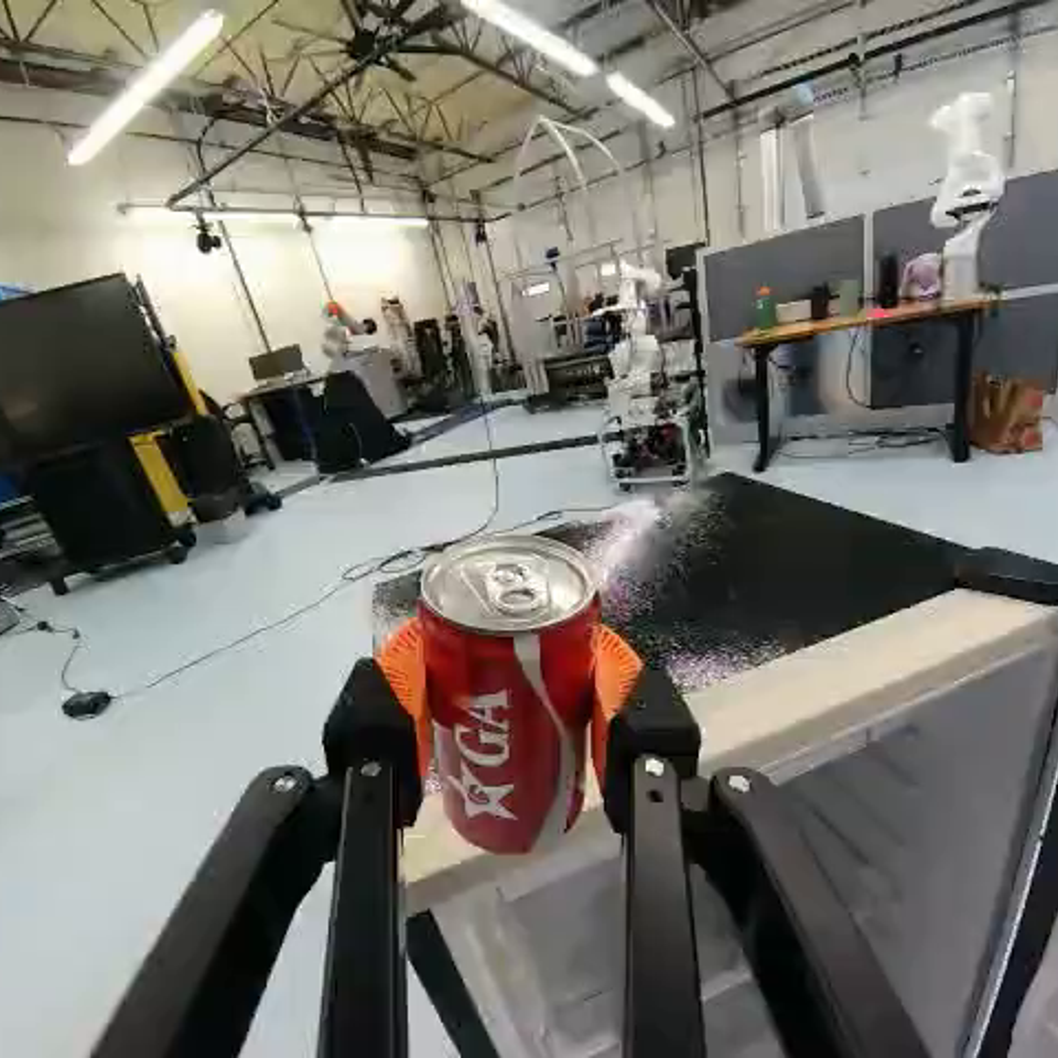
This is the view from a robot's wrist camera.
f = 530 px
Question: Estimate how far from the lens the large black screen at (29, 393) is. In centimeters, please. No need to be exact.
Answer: 301

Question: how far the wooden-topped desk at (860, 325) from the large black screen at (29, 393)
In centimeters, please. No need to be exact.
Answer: 448

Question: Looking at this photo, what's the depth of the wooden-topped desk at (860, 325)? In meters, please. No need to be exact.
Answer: 2.43

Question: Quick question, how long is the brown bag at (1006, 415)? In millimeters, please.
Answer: 357

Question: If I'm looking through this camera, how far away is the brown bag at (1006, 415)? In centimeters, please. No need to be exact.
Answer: 237

